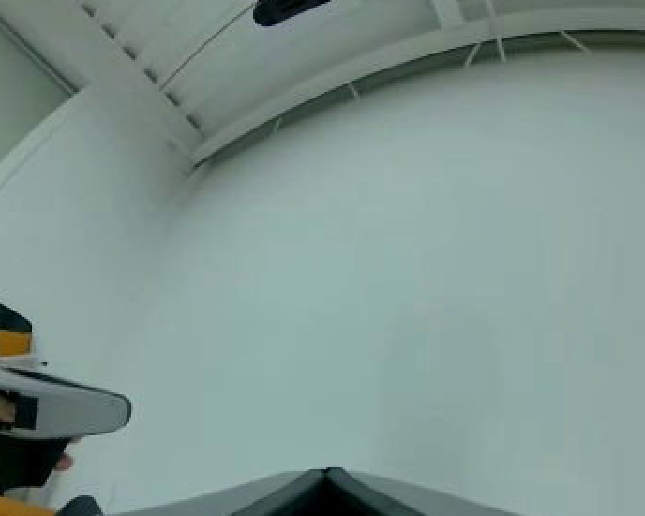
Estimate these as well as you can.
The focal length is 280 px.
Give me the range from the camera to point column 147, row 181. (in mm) 1911
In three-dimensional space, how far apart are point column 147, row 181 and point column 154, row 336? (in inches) 55.7
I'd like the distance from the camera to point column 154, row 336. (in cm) 97.7
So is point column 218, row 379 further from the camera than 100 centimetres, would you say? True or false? False
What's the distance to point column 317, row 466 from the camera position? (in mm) 381
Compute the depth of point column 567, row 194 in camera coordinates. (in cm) 50.4
